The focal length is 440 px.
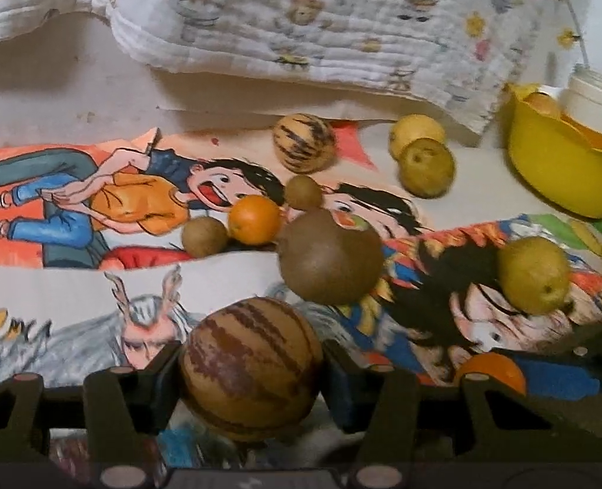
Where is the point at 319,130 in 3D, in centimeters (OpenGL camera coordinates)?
(1.7, 9.5, -35.7)

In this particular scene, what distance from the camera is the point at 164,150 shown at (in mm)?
355

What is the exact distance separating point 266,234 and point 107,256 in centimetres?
10.2

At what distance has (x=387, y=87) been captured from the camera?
1.298 ft

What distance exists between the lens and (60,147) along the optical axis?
31.7 centimetres

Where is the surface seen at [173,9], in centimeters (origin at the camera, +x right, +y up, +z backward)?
(-7.5, 14.4, -23.0)

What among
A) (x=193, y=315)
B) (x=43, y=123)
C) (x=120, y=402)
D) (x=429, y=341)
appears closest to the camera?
(x=120, y=402)

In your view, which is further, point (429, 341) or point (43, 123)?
point (43, 123)

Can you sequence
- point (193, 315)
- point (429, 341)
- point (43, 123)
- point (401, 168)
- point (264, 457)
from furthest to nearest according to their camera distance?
1. point (401, 168)
2. point (43, 123)
3. point (429, 341)
4. point (193, 315)
5. point (264, 457)

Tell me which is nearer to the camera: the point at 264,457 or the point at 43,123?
the point at 264,457

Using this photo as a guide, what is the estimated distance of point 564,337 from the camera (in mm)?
262

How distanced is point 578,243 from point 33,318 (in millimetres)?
487

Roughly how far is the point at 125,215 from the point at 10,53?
16.3 centimetres

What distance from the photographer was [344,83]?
37.2 centimetres

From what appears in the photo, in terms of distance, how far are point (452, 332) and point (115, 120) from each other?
1.004 feet

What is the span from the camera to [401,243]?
32.8 centimetres

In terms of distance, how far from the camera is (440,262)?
1.040 ft

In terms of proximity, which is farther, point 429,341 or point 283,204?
point 283,204

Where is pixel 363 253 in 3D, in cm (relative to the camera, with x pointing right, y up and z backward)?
(3.5, -0.5, -24.4)

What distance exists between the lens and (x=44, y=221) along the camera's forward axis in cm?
24.7

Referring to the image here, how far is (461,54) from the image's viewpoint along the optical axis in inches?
15.69

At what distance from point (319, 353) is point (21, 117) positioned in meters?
0.310

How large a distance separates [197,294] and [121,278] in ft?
0.149
